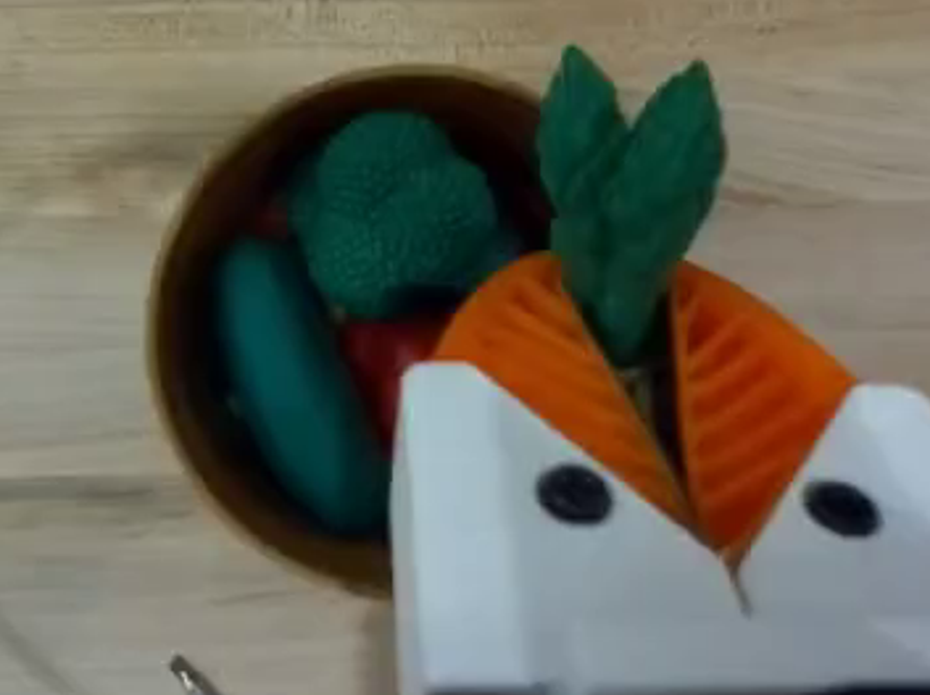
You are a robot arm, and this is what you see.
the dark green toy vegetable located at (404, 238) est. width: 58 millimetres
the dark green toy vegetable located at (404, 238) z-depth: 278 millimetres
